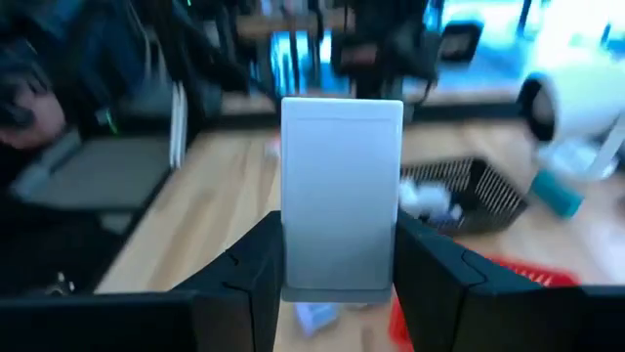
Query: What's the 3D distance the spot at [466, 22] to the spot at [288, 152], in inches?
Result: The segment joining the spot at [466, 22] and the spot at [288, 152] has a length of 15.6 in.
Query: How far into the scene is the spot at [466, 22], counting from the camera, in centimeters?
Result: In this image, the depth of the spot at [466, 22] is roughly 38.8 cm.
